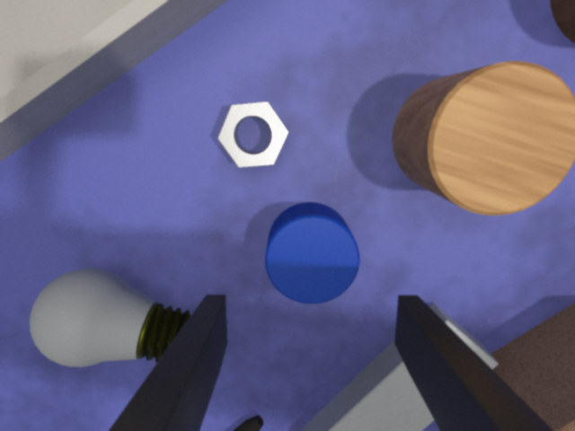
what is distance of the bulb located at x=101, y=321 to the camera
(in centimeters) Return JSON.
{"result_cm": 16}
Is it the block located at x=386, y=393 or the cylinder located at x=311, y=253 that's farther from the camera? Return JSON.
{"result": "block"}
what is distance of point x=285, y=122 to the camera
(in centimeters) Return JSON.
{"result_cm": 17}
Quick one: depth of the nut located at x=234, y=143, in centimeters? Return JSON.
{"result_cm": 16}
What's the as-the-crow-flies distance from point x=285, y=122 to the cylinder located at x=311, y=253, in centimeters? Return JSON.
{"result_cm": 6}
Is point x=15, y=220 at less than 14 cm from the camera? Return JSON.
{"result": false}
